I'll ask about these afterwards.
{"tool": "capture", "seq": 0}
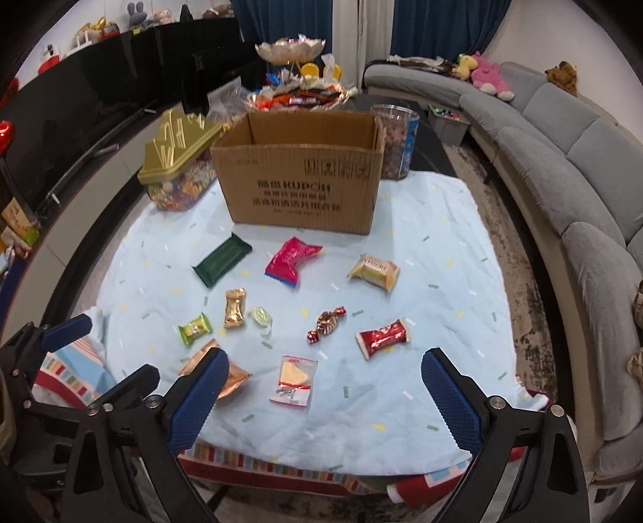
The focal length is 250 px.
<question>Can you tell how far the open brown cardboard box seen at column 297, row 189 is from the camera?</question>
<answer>32.4 cm</answer>
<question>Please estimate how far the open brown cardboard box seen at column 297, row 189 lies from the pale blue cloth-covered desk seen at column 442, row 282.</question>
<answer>24.3 cm</answer>
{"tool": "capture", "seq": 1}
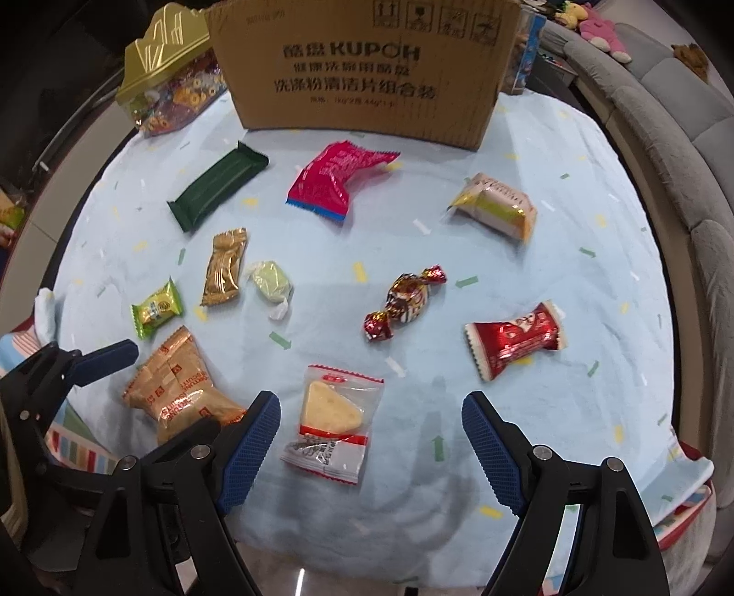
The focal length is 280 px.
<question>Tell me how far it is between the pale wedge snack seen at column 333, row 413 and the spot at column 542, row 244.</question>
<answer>18.3 cm</answer>
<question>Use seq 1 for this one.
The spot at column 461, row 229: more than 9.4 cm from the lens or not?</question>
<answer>yes</answer>
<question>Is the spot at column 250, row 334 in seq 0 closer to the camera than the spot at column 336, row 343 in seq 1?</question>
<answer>no</answer>
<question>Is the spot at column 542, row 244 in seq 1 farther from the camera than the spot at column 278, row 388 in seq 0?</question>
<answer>no</answer>
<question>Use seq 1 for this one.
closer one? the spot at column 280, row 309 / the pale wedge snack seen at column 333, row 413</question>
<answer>the pale wedge snack seen at column 333, row 413</answer>
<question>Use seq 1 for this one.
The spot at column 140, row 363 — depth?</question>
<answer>15.4 cm</answer>
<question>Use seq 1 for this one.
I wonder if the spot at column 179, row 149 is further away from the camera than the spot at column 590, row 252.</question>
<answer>yes</answer>
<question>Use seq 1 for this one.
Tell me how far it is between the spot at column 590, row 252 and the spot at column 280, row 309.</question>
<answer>23.8 cm</answer>
